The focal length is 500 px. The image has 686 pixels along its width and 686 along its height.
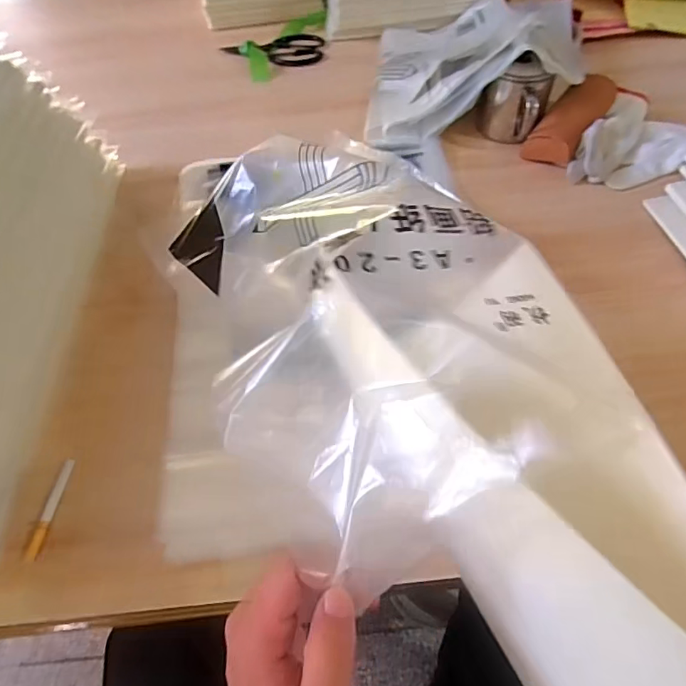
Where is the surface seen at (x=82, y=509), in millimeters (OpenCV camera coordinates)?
(-218, 139, 418)

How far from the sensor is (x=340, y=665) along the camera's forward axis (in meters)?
0.222

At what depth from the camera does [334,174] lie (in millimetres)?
415

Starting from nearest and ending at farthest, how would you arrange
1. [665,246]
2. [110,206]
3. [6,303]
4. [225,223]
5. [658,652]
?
1. [658,652]
2. [6,303]
3. [225,223]
4. [665,246]
5. [110,206]

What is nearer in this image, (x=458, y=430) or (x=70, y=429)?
(x=458, y=430)

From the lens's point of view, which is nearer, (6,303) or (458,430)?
(458,430)

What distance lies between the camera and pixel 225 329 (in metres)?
0.456

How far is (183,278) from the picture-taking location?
484 mm

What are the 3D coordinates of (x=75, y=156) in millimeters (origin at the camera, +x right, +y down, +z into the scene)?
(-291, -202, 541)

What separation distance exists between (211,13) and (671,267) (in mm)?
829

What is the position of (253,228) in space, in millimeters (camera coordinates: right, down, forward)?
(-84, -108, 469)

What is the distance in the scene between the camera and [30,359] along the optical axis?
1.430 feet

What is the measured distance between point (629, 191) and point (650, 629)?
0.528 metres

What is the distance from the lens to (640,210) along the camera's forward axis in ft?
1.900

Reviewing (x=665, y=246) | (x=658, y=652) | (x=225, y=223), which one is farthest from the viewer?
(x=665, y=246)

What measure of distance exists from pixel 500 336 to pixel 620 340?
0.257 meters

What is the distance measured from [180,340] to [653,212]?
0.542m

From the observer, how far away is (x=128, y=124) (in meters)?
0.706

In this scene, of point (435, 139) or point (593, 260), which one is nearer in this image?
point (593, 260)

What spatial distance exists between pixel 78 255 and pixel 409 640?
950 millimetres

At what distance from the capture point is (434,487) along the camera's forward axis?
23.1 cm

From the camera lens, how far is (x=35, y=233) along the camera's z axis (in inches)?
18.61

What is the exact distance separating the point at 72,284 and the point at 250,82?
0.469m
